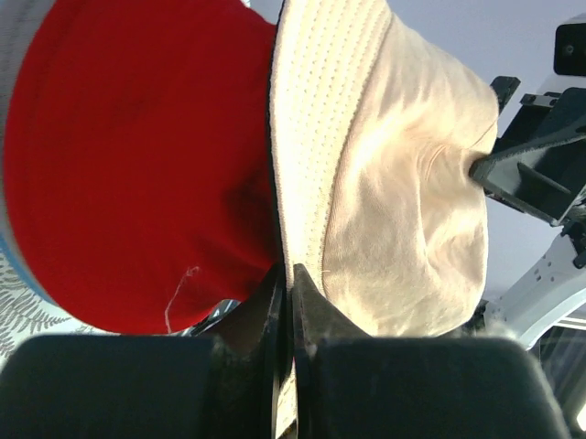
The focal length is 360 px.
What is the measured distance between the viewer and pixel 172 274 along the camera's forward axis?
0.177 metres

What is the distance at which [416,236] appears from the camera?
0.205 meters

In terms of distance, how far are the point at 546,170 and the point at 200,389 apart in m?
0.295

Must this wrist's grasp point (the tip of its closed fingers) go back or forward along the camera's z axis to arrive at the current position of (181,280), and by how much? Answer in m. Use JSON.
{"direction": "forward", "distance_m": 0.030}

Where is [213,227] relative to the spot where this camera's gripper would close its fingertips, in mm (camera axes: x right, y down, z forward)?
(-33, -17, 9)

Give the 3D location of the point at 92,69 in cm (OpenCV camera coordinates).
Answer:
(-8.3, -6.4, 14.4)

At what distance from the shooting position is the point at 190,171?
0.153m

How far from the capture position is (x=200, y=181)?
0.506 ft

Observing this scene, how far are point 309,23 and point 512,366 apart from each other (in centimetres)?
12.3

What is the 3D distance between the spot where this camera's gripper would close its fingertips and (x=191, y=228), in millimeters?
48

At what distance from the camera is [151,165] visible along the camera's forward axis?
0.500 feet

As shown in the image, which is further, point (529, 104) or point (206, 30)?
point (529, 104)

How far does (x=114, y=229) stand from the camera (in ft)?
0.531

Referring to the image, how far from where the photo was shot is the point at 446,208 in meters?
0.230

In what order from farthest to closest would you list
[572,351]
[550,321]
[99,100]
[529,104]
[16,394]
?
[572,351], [550,321], [529,104], [99,100], [16,394]

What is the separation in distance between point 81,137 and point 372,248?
14.8 centimetres

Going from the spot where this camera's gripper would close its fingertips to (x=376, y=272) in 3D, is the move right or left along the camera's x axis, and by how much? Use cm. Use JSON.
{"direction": "right", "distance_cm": 4.9}

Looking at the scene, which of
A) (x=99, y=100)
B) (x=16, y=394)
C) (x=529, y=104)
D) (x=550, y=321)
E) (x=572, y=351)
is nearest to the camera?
(x=16, y=394)

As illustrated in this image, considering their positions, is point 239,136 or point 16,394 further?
point 239,136

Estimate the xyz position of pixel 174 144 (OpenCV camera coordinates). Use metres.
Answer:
(-0.052, -0.034, 0.151)

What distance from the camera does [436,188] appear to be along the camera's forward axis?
22.8 cm

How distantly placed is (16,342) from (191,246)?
192 mm

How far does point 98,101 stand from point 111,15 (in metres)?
0.036

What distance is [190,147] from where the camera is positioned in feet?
0.497

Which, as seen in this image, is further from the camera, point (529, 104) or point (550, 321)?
point (550, 321)

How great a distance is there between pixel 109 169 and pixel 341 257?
0.386 ft

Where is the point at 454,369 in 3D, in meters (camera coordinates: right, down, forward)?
(0.015, 0.013, 0.032)
